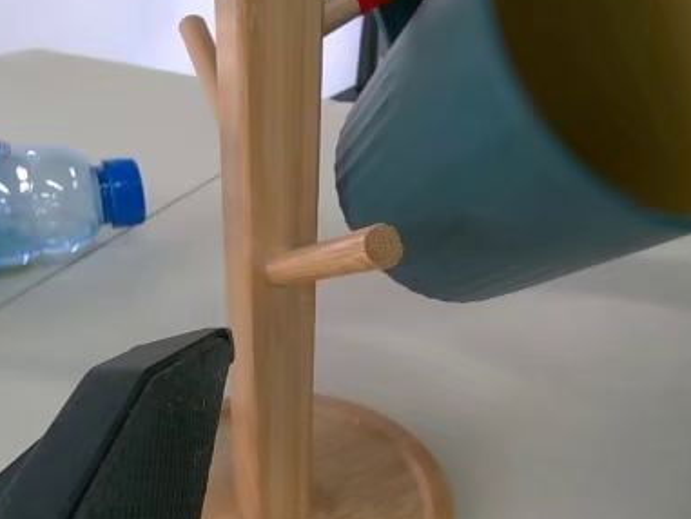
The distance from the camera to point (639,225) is 0.128 meters.
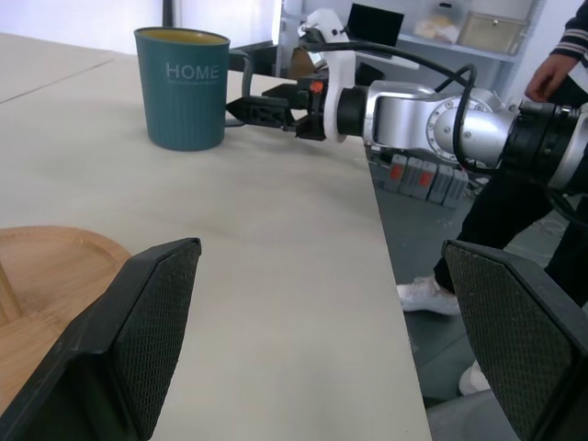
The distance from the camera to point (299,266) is 0.246 meters.
